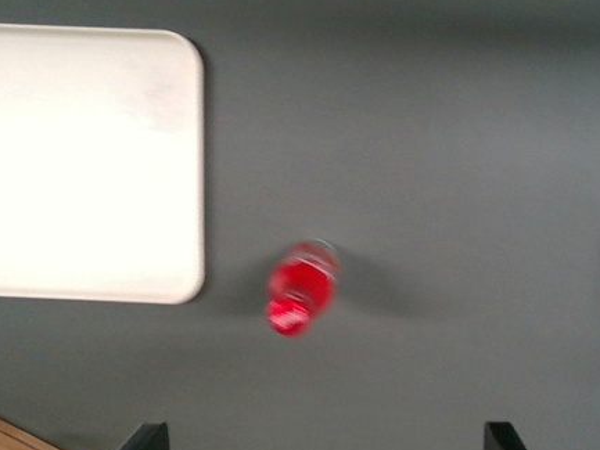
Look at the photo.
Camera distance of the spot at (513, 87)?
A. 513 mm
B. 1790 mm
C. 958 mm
A
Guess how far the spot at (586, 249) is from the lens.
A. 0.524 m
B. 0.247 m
A
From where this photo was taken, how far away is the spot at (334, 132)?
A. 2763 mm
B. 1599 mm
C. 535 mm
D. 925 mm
C
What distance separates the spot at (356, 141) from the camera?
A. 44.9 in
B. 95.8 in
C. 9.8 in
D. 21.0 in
D
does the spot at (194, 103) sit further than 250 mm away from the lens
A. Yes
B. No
A
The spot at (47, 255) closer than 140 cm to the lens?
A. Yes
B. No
A
